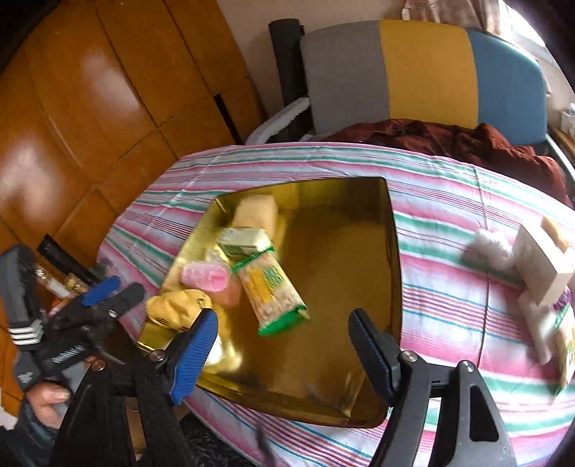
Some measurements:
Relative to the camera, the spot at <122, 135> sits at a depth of 64.7 centimetres.
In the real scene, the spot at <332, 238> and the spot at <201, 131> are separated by 104.5 centimetres, point to point.
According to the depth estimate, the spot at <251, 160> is 53.0 centimetres from the camera.
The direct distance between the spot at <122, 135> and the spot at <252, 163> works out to 66.8 centimetres.
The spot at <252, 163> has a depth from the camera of 51.3 centimetres.
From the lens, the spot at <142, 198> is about 67.9 centimetres away.
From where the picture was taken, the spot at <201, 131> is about 97.8 centimetres away.
